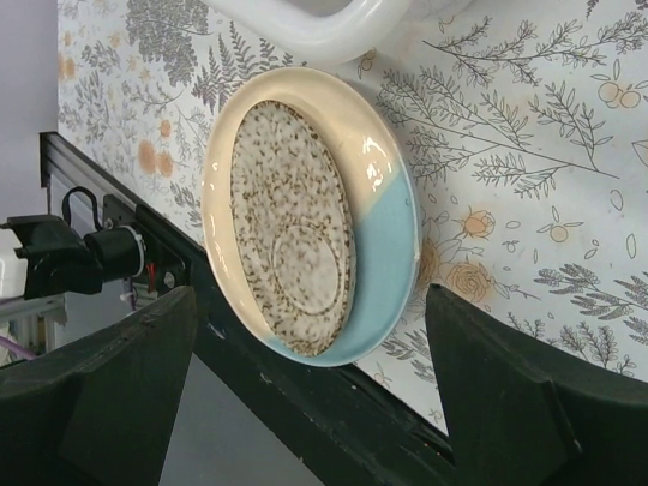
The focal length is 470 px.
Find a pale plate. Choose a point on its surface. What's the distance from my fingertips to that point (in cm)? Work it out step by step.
Where the fingertips would meet: pixel (310, 296), depth ≈ 14.9 cm
Pale plate: pixel (360, 143), depth ≈ 28.3 cm
Ahead = object depth - fingertip depth = 28.3 - 14.9 = 13.4 cm
Right of the fingertips ≈ 2.9 cm
Down from the fingertips ≈ -7.4 cm
Straight-line distance = √(ahead² + right² + down²) = √(13.4² + 2.9² + (-7.4)²) = 15.6 cm
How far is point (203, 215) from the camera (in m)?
0.40
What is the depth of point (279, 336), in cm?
33.6
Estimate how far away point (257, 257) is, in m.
0.36
